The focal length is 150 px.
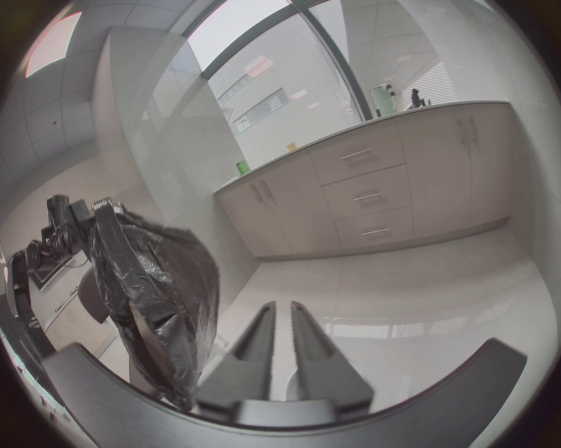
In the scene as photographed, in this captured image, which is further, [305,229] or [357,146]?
[305,229]

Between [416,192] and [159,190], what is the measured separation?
144.9 centimetres

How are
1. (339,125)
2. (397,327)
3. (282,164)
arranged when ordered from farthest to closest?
(339,125) > (282,164) > (397,327)

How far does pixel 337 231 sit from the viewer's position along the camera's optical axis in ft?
2.947

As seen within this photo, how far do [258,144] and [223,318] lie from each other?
1.552 m

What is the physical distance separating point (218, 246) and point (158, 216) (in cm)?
47.9

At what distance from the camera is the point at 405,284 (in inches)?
24.45

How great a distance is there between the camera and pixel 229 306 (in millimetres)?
1053

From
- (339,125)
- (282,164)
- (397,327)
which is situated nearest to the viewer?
(397,327)

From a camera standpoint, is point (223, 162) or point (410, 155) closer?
point (410, 155)

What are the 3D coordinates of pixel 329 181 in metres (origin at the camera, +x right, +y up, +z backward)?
(0.261, 0.223, -0.764)

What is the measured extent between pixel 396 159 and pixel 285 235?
2.689 ft

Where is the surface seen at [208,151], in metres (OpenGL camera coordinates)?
(-0.609, 0.615, -1.129)

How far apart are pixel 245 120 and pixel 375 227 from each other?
1468 millimetres

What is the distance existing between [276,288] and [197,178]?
1.006 metres

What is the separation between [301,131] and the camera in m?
1.178

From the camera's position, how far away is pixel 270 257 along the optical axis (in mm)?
1356

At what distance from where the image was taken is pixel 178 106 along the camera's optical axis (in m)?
0.901

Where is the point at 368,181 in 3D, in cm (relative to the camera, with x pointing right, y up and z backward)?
(44.2, 21.0, -67.7)

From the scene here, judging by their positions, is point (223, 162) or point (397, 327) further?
point (223, 162)

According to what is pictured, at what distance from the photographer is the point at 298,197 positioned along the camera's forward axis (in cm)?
88.7

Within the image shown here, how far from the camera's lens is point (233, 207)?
1.145 metres

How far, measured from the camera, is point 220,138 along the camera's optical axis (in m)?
1.260
